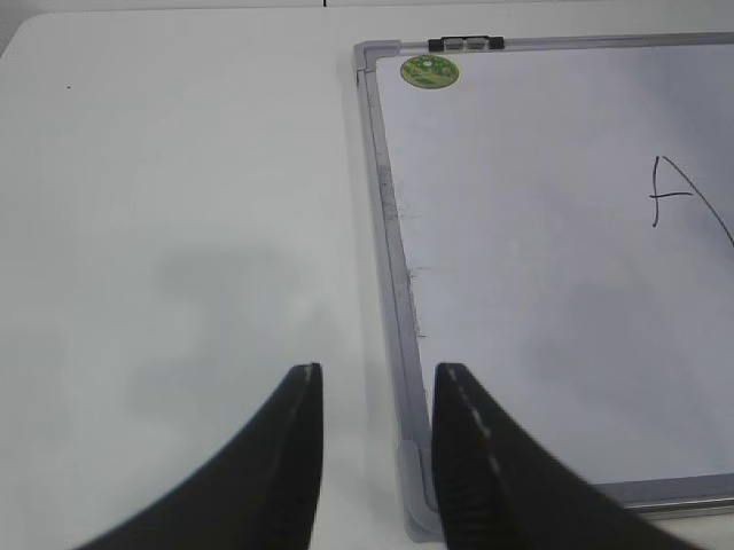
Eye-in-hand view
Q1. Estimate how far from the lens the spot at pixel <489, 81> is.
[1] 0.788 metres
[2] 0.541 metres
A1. 2

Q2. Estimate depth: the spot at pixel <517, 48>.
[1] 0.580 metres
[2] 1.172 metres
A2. 1

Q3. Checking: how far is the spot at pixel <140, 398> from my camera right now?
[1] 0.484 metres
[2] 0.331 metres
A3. 2

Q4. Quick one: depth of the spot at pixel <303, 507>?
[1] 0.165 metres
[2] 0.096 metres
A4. 2

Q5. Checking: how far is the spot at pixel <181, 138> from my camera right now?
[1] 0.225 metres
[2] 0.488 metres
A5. 2

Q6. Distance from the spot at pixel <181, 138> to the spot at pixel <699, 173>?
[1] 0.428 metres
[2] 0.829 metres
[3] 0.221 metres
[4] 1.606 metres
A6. 1

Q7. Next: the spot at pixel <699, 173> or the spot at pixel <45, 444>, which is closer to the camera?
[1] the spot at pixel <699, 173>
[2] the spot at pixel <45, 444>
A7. 2

